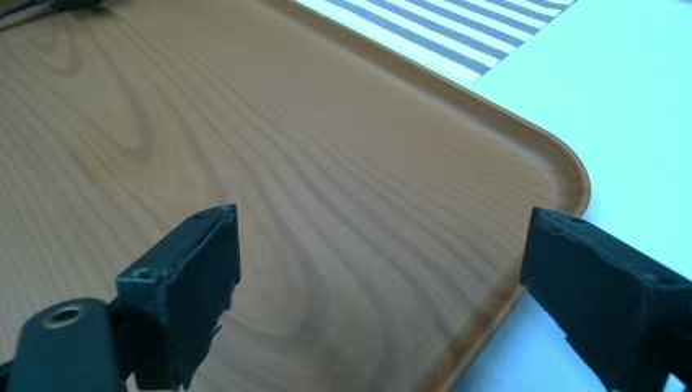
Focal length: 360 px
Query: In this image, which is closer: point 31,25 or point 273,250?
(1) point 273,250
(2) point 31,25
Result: 1
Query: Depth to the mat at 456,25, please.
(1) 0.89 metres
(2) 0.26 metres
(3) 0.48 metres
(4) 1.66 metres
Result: 2
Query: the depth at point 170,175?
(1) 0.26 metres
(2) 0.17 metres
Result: 2
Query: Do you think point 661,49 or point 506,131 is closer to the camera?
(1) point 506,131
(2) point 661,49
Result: 1
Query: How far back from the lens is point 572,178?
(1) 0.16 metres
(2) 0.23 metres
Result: 1
